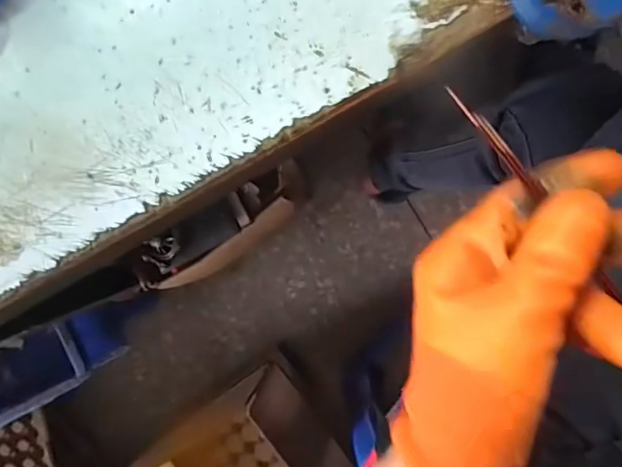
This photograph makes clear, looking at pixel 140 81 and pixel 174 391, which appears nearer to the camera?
pixel 140 81

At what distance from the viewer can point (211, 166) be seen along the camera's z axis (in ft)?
0.707

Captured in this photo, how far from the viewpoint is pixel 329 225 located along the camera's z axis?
952mm

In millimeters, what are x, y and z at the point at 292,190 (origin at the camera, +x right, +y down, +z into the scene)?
(-31, -78, 795)

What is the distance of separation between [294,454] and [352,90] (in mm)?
716

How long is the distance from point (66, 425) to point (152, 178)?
950mm

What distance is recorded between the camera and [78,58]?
0.221 metres

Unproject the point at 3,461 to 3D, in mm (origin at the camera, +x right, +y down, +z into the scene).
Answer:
(-639, 467, 1005)

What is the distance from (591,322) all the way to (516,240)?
0.168ft

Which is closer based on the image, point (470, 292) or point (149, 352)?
point (470, 292)

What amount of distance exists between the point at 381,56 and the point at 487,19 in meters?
0.051

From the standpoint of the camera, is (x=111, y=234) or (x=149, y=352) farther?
(x=149, y=352)

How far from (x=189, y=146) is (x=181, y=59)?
0.043 meters

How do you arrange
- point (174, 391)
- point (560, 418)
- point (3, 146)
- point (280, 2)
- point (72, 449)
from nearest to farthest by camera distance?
1. point (280, 2)
2. point (3, 146)
3. point (560, 418)
4. point (72, 449)
5. point (174, 391)

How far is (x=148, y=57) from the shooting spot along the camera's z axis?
0.218 metres

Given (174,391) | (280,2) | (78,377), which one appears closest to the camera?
(280,2)

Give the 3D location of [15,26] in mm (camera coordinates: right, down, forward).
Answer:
(-153, -108, 228)

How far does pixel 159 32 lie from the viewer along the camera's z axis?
21.6cm

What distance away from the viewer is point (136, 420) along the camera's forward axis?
3.694 ft

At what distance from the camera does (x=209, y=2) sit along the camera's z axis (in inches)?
8.32

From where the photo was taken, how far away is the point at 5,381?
36.32 inches

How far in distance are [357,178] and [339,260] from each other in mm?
174

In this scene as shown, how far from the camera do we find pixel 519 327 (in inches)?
8.03
